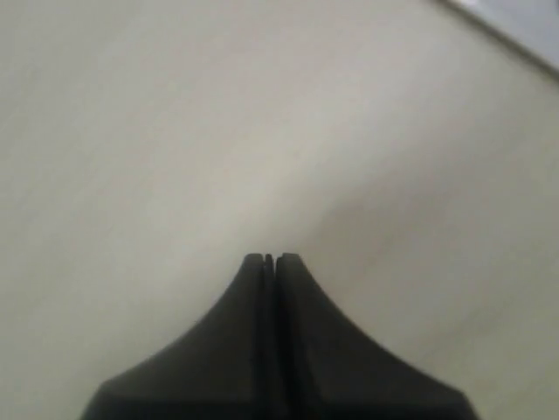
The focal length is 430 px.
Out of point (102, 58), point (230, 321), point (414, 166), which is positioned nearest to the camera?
point (230, 321)

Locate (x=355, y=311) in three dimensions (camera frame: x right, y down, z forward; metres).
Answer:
(0.042, 0.066, 0.236)

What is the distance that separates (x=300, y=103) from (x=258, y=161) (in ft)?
0.130

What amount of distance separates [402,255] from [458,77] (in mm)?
97

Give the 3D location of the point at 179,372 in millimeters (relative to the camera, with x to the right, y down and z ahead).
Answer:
(-14, 25, 61)

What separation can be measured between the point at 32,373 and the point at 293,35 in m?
0.257

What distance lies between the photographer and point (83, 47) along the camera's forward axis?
0.833 ft

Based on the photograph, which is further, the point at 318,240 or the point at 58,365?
the point at 58,365

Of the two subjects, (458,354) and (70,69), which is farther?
(70,69)

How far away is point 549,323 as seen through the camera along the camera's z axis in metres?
0.221

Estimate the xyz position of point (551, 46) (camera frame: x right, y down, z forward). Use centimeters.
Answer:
(13.5, -7.1, 21.4)

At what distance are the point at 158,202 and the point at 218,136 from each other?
5.3cm

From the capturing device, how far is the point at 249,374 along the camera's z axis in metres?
0.060

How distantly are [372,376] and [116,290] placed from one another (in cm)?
22.8

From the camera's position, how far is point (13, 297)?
269 millimetres

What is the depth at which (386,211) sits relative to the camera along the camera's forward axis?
0.231 metres

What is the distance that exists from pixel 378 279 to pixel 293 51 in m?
0.132

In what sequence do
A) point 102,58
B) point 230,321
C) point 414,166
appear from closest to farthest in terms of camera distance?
point 230,321, point 414,166, point 102,58

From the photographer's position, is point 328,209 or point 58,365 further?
point 58,365

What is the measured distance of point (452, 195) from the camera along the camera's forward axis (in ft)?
0.739

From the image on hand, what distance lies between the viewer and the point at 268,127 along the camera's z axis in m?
0.239

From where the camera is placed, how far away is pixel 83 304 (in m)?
0.262

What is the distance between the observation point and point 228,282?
247mm
